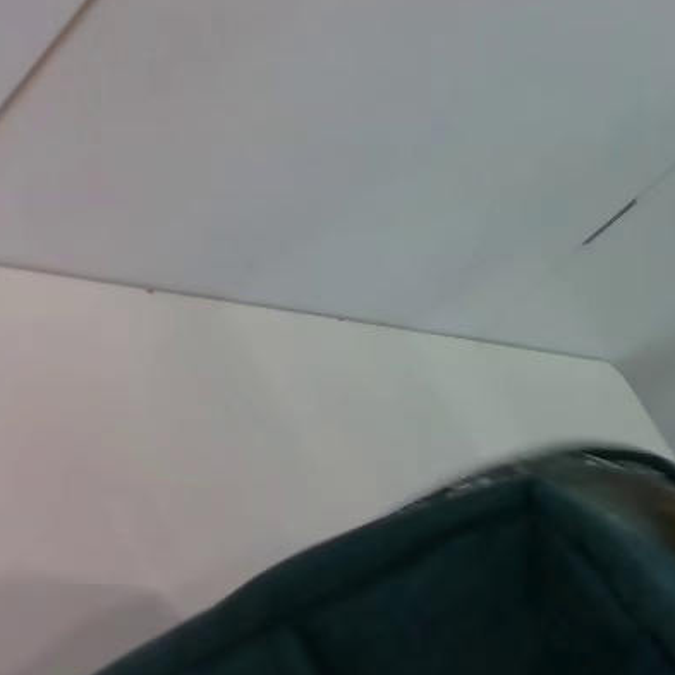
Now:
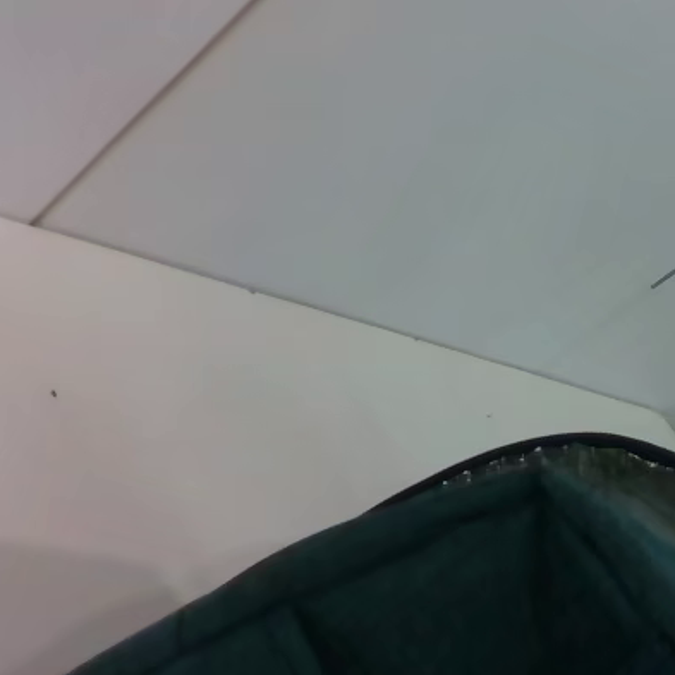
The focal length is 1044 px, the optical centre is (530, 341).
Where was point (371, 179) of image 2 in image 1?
[263, 166]
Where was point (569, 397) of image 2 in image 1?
[511, 359]
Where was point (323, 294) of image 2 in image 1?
[231, 286]
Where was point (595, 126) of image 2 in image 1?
[499, 90]
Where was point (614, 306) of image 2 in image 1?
[546, 266]
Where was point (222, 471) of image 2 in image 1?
[124, 493]
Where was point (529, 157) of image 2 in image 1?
[433, 127]
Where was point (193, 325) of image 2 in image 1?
[84, 337]
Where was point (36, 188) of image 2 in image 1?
out of view
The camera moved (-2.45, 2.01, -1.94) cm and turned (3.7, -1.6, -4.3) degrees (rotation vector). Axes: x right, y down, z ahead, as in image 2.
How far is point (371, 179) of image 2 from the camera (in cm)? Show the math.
Match in image 1: (263, 166)
Lens distortion: small
Without the rotation = (263, 166) rotated by (-3.7, 1.6, 4.3) degrees = (307, 217)
Parallax in x = 307 - 371 = -64 px
Pixels from centre = 307 - 530 = -223 px
Depth = (focal length * move right - pixels from centre * move ahead) / parallax = (1044 * (-2.45) - (-223) * (-1.94)) / (-64) = (-2557.8 - 432.62) / (-64) = -2990.42 / (-64) = 46.7 cm
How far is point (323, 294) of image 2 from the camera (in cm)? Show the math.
Match in image 1: (231, 286)
Lens distortion: small
Without the rotation = (231, 286) rotated by (-3.7, 1.6, 4.3) degrees = (265, 333)
Parallax in x = 265 - 323 = -58 px
Pixels from centre = 265 - 530 = -265 px
Depth = (focal length * move right - pixels from centre * move ahead) / parallax = (1044 * (-2.45) - (-265) * (-1.94)) / (-58) = (-2557.8 - 514.1) / (-58) = -3071.9 / (-58) = 53.0 cm
